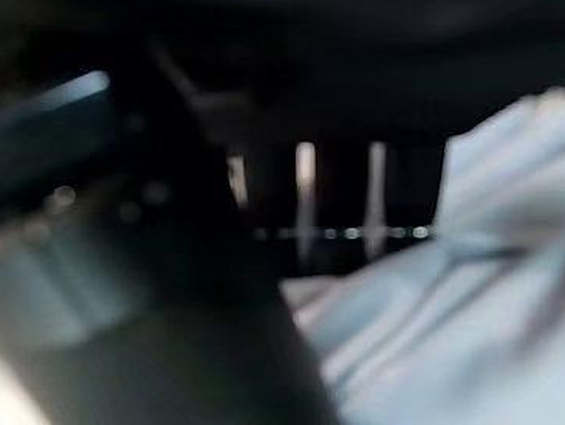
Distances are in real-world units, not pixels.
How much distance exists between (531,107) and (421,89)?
5.1 centimetres

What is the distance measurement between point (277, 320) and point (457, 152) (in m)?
0.07

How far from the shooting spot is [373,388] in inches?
3.17

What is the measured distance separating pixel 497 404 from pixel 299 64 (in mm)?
65

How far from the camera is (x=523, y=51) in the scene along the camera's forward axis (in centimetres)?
6.0

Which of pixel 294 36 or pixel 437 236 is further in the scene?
pixel 437 236

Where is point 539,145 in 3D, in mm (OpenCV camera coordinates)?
(59, -15, 102)

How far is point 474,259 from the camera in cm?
8.8

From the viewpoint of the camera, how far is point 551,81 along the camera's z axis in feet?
0.21

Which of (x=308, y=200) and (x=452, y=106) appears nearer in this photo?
(x=452, y=106)

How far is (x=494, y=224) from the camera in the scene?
93mm

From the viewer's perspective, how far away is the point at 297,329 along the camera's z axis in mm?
72

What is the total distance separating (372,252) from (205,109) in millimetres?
46

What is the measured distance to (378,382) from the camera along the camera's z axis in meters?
0.08

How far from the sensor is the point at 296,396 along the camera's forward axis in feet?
0.22

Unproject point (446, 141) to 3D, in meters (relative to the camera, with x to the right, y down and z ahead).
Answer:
(0.031, -0.013, 0.085)

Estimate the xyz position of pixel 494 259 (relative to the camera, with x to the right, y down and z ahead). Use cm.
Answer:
(4.2, 0.9, 8.7)

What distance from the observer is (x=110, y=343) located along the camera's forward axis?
0.06 metres

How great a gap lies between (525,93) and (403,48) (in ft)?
0.07

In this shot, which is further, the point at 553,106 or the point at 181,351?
the point at 553,106
